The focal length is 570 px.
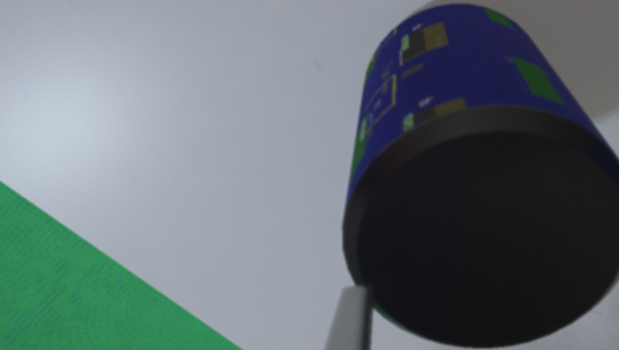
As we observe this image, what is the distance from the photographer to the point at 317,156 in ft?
0.834

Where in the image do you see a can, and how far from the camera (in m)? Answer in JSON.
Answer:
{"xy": [480, 187], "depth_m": 0.127}

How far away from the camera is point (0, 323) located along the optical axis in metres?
1.292

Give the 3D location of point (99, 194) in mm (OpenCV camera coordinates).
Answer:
(-97, 9, 280)

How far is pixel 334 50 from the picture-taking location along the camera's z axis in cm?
22.9

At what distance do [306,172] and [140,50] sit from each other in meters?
0.085

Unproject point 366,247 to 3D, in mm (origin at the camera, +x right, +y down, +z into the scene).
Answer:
(14, 18, 140)

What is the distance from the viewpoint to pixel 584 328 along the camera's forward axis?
0.925 ft

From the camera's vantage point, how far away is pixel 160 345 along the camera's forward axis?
4.162 feet

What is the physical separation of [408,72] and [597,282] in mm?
76

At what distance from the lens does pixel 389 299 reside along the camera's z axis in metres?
0.147

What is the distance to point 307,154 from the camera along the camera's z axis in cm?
25.4

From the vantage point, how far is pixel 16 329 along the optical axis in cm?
129.5
